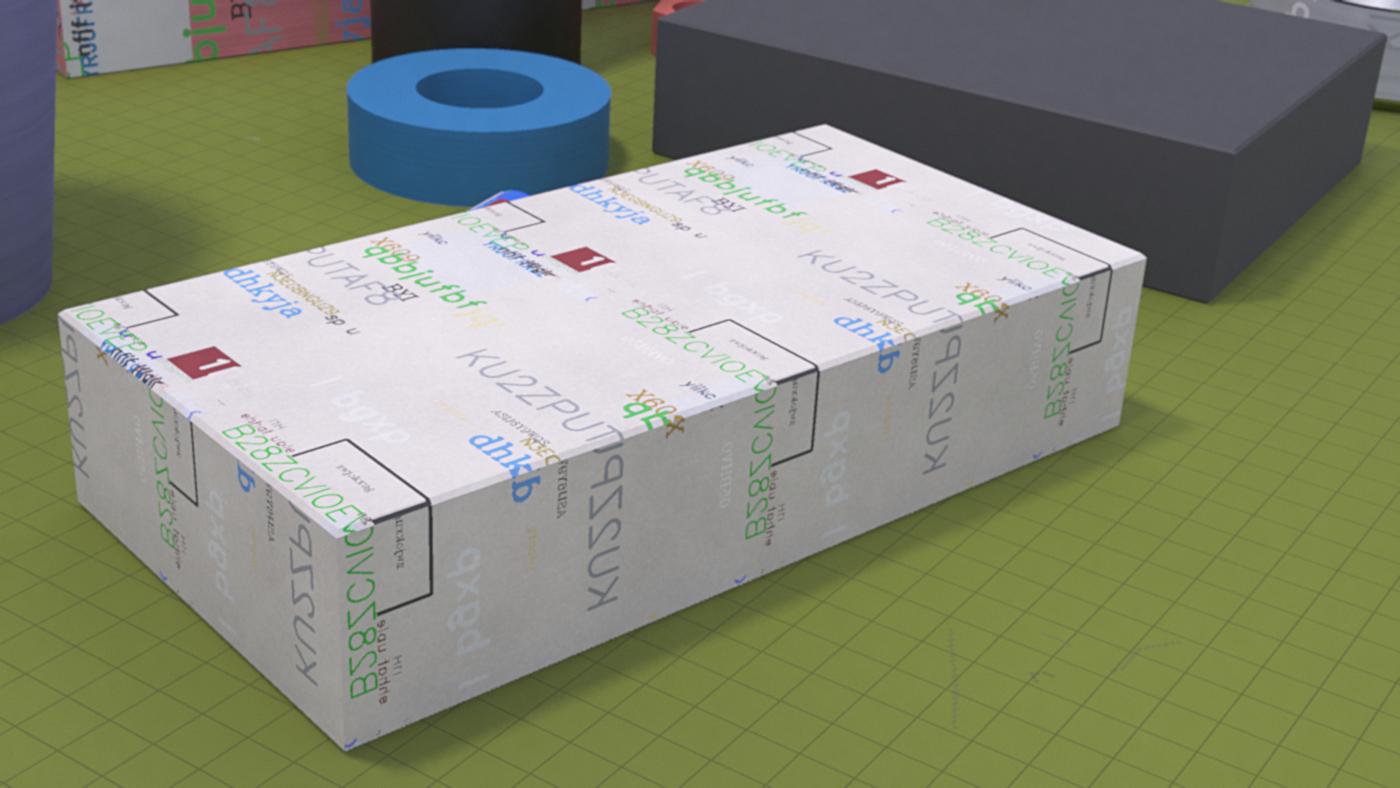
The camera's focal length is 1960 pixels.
### Depth check: is the box located at (1050, 107) in front of the surface at (303, 272) from the camera's point of view?
no

### Depth of the surface at (156, 587) from the viewer? Tell me briefly.
Close to 32 centimeters.

### Estimate the real-world distance between the box located at (1050, 107) and the surface at (303, 272). Tell me briefly.
Somewhere around 19 centimeters.

### camera to the surface at (319, 358) distance pls
Tell me briefly.
31 centimeters from the camera.

### From the camera, how far is the surface at (1235, 201)? Tell me briefly.
Looks like 43 centimeters.

### Seen from the camera, which is farther off, the surface at (1293, 62) or the surface at (860, 222)? Answer in a sentence.
The more distant is the surface at (1293, 62).

### At what distance from the camera does the surface at (1022, 299) appear? Answer in a sentence.
The surface at (1022, 299) sits about 35 centimeters away.

### How distant is the surface at (860, 222) from the surface at (1235, 201)? Tell me briefly.
Roughly 11 centimeters in a straight line.

